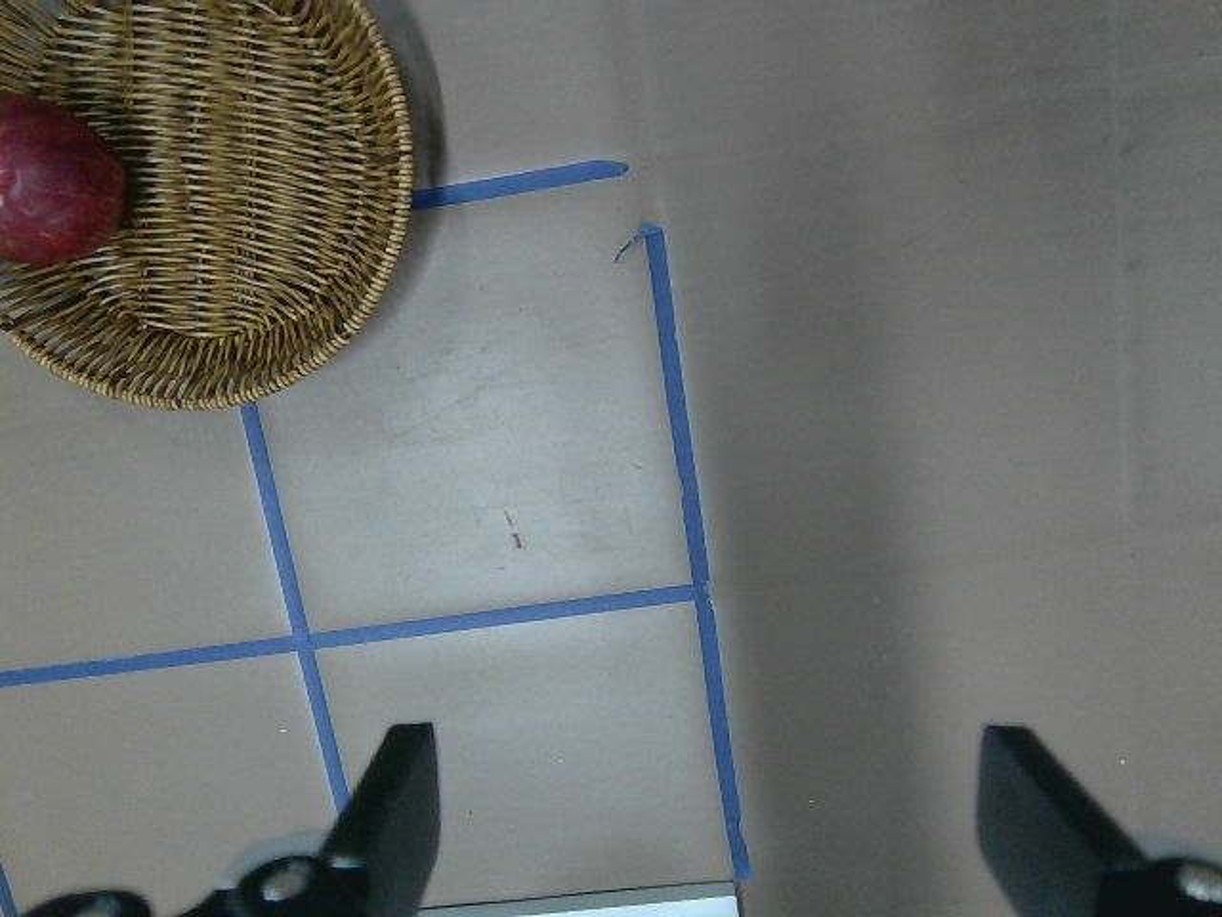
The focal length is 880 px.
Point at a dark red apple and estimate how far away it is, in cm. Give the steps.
Pixel: (52, 182)
Opposite edges: (63, 109), (63, 260)
Size in the image = 260 - 109 = 151 px
Real size ≈ 7.2 cm
Depth = focal length * real size / size in the image = 880 * 7.2 / 151 = 42.0 cm
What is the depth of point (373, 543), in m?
0.507
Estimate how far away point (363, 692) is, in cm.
52.6
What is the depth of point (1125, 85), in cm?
44.3
